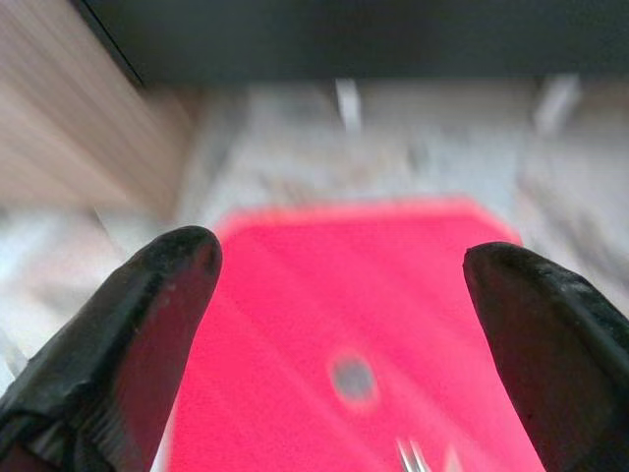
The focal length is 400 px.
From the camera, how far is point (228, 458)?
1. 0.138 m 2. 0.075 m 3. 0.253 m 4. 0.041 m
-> 3.
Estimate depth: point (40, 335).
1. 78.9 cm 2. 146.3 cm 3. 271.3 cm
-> 1.
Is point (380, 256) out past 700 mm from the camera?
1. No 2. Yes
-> 1.
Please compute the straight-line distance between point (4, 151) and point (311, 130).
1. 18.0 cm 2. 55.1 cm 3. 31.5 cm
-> 2.
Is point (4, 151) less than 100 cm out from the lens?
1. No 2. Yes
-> 2.
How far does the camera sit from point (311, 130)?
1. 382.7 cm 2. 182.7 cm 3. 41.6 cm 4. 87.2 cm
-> 4.
